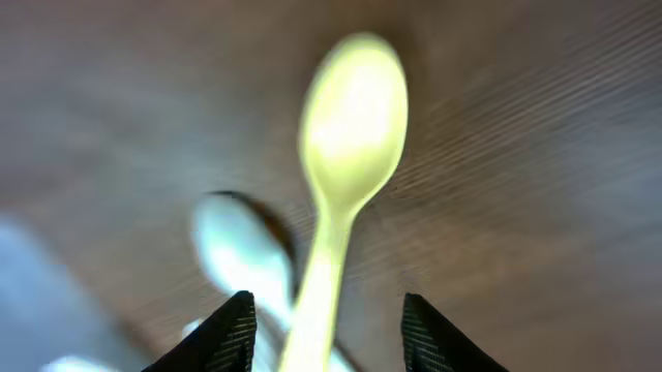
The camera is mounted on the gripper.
<question>Gripper aimed at the blurred white spoon seen at (237, 254), within 2cm? Return JSON.</question>
<answer>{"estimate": false}</answer>
<question>What distance along the pointing axis separates the jaws from the blurred white spoon seen at (237, 254)? I need it in cm. Return JSON.</question>
<answer>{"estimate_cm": 4.8}</answer>
